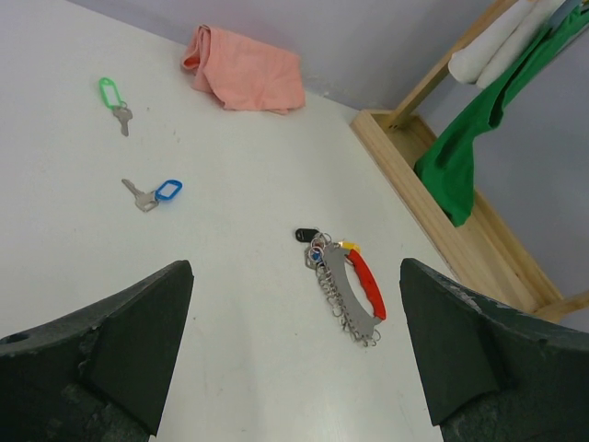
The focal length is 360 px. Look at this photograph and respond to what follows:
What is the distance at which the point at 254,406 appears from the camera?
1.213 feet

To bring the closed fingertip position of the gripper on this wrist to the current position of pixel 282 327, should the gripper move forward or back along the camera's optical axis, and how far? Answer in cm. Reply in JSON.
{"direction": "forward", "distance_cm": 28.8}

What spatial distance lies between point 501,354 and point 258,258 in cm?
41.5

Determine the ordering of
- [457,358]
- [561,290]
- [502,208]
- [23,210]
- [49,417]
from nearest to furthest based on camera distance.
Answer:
[49,417], [457,358], [23,210], [561,290], [502,208]

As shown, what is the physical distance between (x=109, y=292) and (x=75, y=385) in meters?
0.326

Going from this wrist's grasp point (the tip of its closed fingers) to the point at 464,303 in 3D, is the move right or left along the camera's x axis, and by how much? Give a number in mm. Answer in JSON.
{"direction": "right", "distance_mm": 46}

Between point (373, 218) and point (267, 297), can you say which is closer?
point (267, 297)

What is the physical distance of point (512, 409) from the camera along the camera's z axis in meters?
0.071

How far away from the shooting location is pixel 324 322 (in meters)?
0.473

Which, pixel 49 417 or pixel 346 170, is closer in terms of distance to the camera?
pixel 49 417

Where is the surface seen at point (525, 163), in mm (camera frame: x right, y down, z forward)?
(567, -143, 893)

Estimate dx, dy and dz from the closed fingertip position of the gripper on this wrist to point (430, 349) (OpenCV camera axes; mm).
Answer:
(44, 22, -34)

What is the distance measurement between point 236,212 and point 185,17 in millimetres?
398

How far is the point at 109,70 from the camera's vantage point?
526mm

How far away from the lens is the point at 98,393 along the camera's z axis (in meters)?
0.079

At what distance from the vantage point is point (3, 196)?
35.6 cm

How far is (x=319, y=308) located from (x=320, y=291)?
0.026m

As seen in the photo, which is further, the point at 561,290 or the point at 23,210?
the point at 561,290

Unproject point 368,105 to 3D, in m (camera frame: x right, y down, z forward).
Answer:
(0.173, -0.290, 0.905)

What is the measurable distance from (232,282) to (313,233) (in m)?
0.163

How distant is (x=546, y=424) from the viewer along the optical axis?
0.065 m

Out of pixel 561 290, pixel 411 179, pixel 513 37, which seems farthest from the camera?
pixel 561 290

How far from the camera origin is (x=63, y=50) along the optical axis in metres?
0.501

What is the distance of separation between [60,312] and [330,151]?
1.719 ft

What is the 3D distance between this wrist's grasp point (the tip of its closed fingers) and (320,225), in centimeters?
42.7

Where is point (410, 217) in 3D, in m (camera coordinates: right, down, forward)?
(0.224, -0.005, 0.726)

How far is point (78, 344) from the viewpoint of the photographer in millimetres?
72
